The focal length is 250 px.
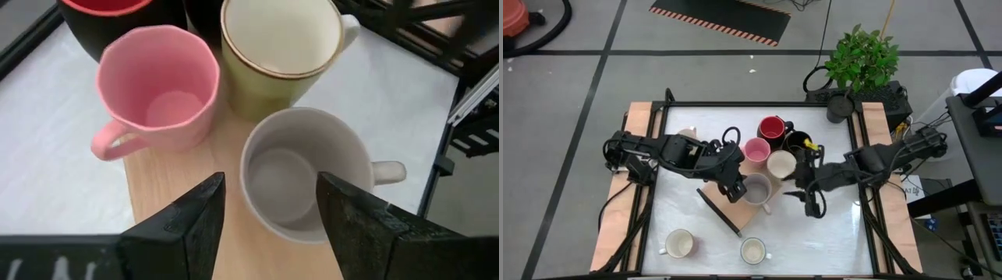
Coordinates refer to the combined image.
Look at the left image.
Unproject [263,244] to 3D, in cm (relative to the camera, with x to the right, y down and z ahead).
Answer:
(1.3, 10.6, 25.9)

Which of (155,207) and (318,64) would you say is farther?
(155,207)

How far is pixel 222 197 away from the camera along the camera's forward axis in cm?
9.4

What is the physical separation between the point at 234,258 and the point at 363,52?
1.588ft

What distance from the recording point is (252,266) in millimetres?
253

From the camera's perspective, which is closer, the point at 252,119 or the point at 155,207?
the point at 155,207

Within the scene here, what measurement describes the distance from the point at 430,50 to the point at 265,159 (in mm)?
499

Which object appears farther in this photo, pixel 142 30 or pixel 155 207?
pixel 155 207

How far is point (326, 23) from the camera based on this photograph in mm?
197

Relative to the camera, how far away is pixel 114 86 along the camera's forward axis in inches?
7.76

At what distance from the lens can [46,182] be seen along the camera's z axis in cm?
37.8

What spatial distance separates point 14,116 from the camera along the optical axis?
398 millimetres

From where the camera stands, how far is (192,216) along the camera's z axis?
0.218 ft

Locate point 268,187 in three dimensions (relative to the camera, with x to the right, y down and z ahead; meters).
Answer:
(0.017, 0.049, 0.272)

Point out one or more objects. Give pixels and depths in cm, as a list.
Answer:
- grey mug (303, 175): 28.0 cm

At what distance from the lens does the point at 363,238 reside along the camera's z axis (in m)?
0.07

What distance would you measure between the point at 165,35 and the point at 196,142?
0.10 metres

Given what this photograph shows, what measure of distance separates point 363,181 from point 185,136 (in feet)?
0.48
